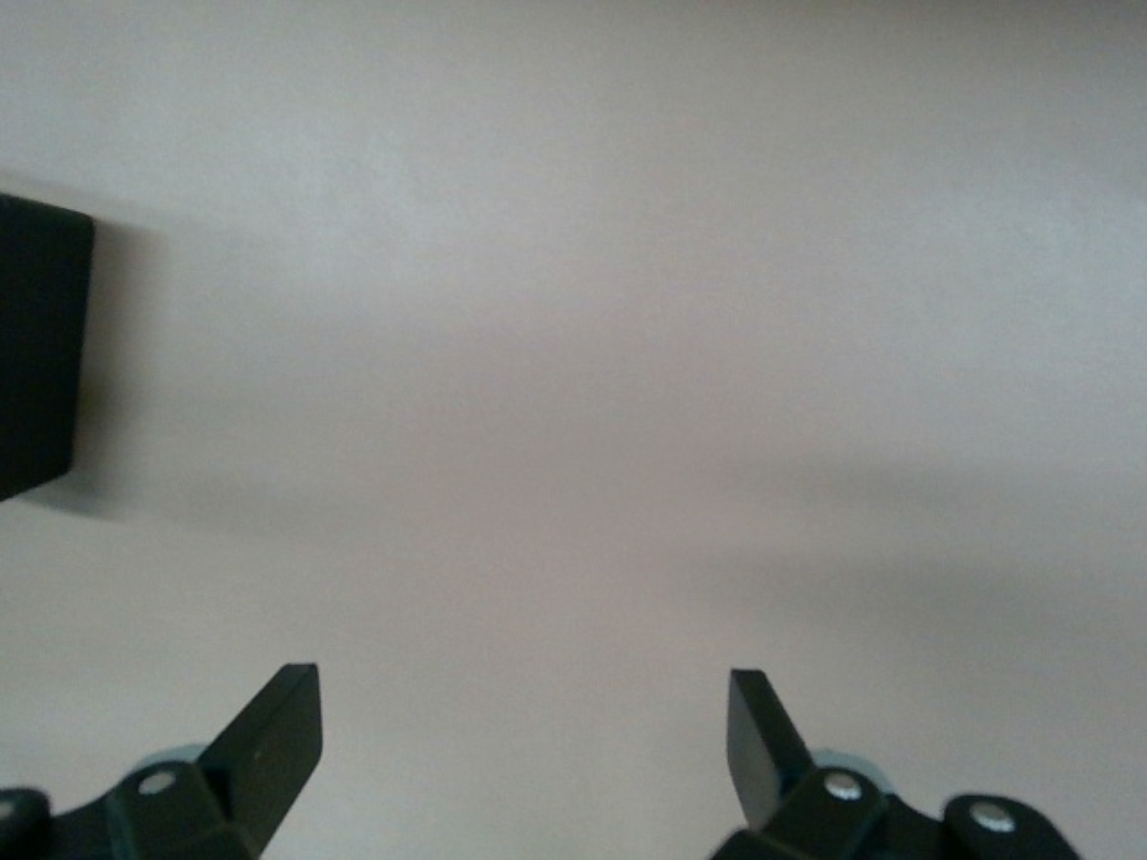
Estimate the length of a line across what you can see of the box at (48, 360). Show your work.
Physical size ≈ 22.2 cm
Opposite edges: (48, 205), (48, 482)
Apparent size = 482 − 205 = 277 px
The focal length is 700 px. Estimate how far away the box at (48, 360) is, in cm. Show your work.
Distance from the camera = focal length × physical size / apparent size = 700 × 22.2 / 277 = 56.1 cm
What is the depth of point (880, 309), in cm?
51.2
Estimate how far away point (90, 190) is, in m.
0.550
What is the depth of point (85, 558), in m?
0.607
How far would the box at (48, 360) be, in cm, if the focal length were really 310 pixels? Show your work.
Distance from the camera = focal length × physical size / apparent size = 310 × 22.2 / 277 = 24.8 cm
